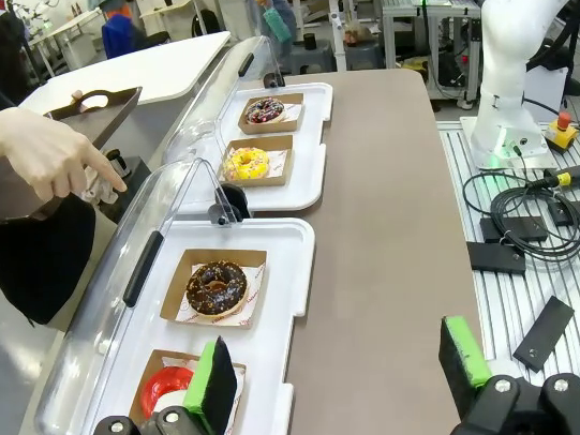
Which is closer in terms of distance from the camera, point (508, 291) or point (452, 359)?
point (452, 359)

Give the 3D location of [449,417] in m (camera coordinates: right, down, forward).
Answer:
(0.197, 0.247, 0.410)

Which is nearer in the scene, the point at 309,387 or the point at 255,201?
the point at 309,387

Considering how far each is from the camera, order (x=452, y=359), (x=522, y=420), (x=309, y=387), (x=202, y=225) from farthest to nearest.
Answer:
(x=202, y=225) > (x=309, y=387) > (x=452, y=359) > (x=522, y=420)

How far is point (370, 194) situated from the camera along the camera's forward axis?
2.360ft

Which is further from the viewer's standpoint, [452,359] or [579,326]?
[579,326]

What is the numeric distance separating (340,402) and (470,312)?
0.765 feet

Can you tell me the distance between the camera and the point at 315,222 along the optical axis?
0.669 m

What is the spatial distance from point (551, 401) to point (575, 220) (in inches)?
34.00

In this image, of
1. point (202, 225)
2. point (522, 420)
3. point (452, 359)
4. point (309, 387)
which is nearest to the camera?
point (522, 420)

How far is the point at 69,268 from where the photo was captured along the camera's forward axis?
0.595m

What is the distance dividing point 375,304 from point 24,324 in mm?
1632

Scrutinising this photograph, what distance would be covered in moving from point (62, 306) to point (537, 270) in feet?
3.046

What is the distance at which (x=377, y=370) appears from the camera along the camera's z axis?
1.544 ft

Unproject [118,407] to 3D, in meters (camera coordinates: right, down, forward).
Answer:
(-0.220, 0.242, 0.423)

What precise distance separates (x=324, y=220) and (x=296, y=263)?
11.5 centimetres

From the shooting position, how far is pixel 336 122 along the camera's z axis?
90.5 centimetres

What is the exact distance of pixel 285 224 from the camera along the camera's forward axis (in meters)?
0.637

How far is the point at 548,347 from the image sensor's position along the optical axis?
1.817ft

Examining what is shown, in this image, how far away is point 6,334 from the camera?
1374 millimetres

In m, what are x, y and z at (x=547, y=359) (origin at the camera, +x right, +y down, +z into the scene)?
(0.448, 0.246, 0.542)

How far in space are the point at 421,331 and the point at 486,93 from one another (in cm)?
57.5

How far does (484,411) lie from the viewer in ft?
0.247
